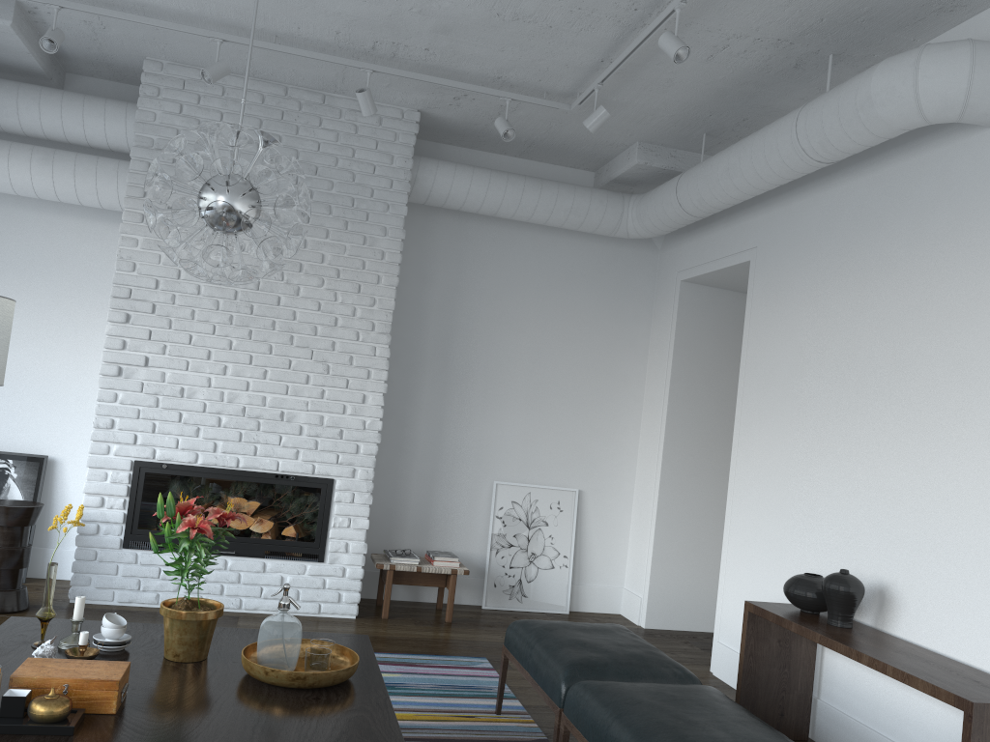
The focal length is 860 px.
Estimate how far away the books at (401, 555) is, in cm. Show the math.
Endpoints: (384, 555), (418, 557)
Actual size ≈ 22.0 cm
Apparent size = √((418 - 384)² + (557 - 555)²) = 34 px
Depth = focal length · actual size / apparent size = 860 · 22.0 / 34 = 556.5 cm
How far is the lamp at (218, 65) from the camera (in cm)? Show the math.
Endpoints: (223, 41), (201, 79)
Actual size ≈ 22.8 cm
Apparent size = √((223 - 201)² + (79 - 41)²) = 44 px
Depth = focal length · actual size / apparent size = 860 · 22.8 / 44 = 445.6 cm
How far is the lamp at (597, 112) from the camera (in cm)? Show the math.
Endpoints: (601, 84), (586, 128)
Actual size ≈ 24.9 cm
Apparent size = √((601 - 586)² + (128 - 84)²) = 46 px
Depth = focal length · actual size / apparent size = 860 · 24.9 / 46 = 465.5 cm
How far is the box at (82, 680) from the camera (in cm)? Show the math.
Endpoints: (9, 681), (127, 687)
Actual size ≈ 33.0 cm
Apparent size = √((127 - 9)² + (687 - 681)²) = 118 px
Depth = focal length · actual size / apparent size = 860 · 33.0 / 118 = 240.5 cm
